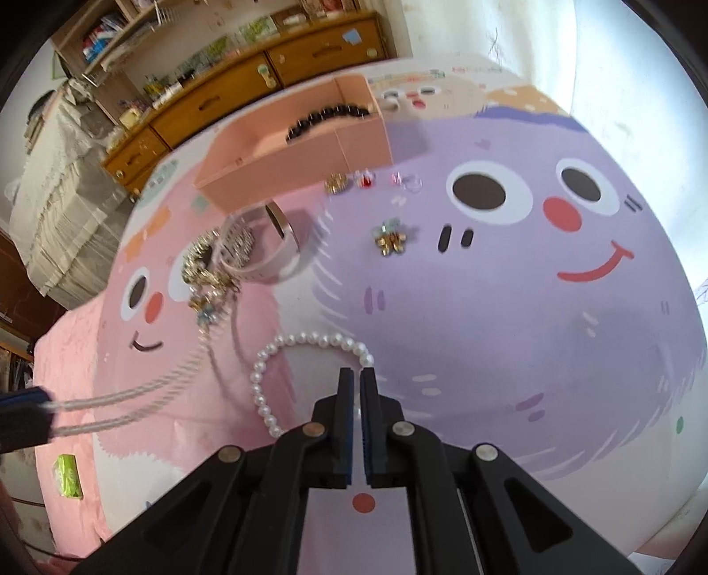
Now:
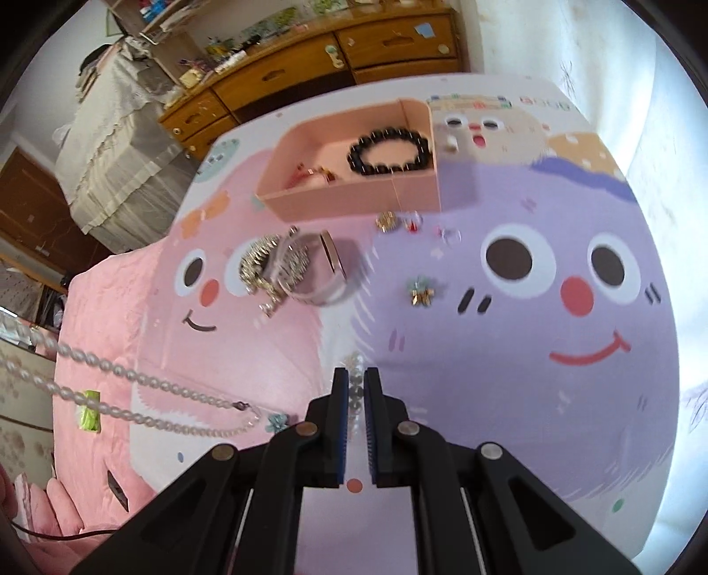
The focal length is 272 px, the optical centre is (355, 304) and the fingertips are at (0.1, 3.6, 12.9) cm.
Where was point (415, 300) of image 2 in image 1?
[386, 249]
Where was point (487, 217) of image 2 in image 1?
[444, 161]
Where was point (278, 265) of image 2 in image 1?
[219, 245]
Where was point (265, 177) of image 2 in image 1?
[202, 169]
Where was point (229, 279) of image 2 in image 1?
[172, 286]
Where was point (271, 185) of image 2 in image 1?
[208, 172]
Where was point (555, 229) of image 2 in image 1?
[517, 161]
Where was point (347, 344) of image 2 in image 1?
[312, 318]
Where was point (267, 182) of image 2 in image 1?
[205, 171]
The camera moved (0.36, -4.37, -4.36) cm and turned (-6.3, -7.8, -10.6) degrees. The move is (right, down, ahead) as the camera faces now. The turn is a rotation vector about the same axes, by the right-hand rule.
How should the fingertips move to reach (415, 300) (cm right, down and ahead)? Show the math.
In image 1: (386, 249)
Lens distortion: small
Corrected for the turn = (386, 249) rotated by (6.3, 7.8, 10.6) degrees = (439, 226)
Shift in y = 226 - 300 = -74 px
Pixels from centre = 226 - 304 = -78 px
Depth = (focal length · move down - pixels from centre · move ahead) / shift = (272 · (-4.37) - (-78) · (-4.36)) / (-74) = (-1188.64 - 340.08) / (-74) = -1528.72 / (-74) = 20.7 cm
Right of the camera = (x - centre x) · depth / focal length = (415 - 355) · 20.7 / 272 = 4.6 cm
Down from the camera = (y - centre y) · depth / focal length = (300 - 304) · 20.7 / 272 = -0.3 cm
Offset = (right, down, depth) - fingertips = (4.6, -0.3, 20.7) - (0.1, 3.6, 12.9) = (4.5, -3.9, 7.8) cm
Between the fingers? no
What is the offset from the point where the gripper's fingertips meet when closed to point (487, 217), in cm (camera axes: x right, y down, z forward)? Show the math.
In image 1: (444, 161)
Lens distortion: too large to triangulate
Depth ≈ 20.9 cm
Right of the camera ≈ 11.6 cm
Down from the camera ≈ -7.7 cm
Offset = (right, down, depth) - fingertips = (11.6, -7.7, 20.9) - (0.1, 3.6, 12.9) = (11.5, -11.3, 8.0) cm
Between the fingers? no
